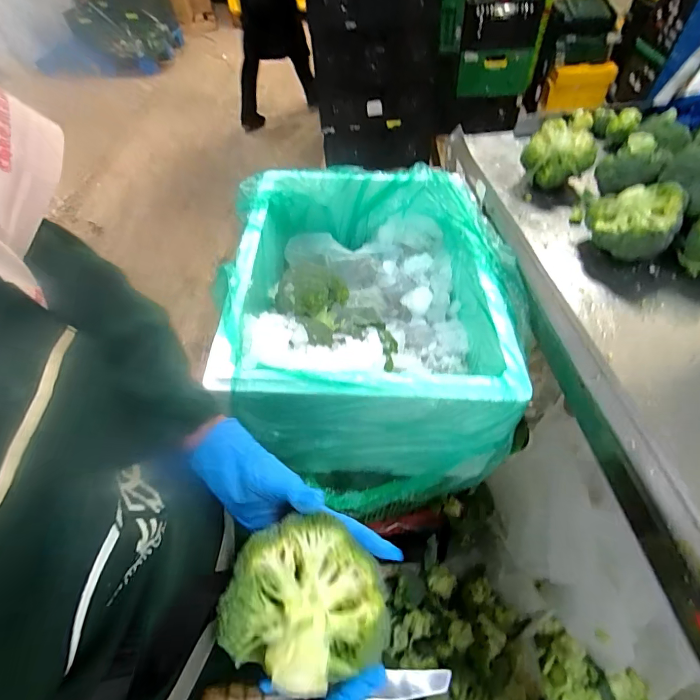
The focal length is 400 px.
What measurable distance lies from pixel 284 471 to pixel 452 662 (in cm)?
64.4

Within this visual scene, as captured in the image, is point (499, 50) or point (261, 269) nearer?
point (261, 269)

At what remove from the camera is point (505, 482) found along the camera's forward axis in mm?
838

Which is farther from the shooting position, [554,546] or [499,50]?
[499,50]

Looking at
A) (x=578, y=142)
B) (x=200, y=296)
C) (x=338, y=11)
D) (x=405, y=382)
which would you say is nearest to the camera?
(x=405, y=382)

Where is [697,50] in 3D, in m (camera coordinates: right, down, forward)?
(1.054, -0.906, 1.212)

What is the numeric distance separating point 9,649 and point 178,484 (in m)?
0.173

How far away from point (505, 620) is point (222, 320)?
0.738 m

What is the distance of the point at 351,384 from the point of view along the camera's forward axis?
49.9 centimetres

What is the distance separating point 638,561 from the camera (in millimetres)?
659

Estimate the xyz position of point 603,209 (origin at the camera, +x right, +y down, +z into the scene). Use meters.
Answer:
(0.376, -0.209, 0.595)

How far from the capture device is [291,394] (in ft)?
1.646

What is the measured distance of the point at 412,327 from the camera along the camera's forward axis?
2.324 ft

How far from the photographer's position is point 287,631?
267mm

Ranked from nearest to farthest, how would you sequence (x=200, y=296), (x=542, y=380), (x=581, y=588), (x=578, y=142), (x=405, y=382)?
1. (x=405, y=382)
2. (x=578, y=142)
3. (x=581, y=588)
4. (x=542, y=380)
5. (x=200, y=296)

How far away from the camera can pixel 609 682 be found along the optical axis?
75.2 cm

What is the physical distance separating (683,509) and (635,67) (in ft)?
6.109

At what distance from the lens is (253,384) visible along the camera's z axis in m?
0.500

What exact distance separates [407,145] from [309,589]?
79.92 inches

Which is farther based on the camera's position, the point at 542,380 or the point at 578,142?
the point at 542,380

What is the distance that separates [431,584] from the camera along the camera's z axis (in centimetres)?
80.0

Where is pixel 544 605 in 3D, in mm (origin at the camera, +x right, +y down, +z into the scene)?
(376, 492, 771)

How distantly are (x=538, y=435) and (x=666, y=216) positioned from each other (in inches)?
18.71
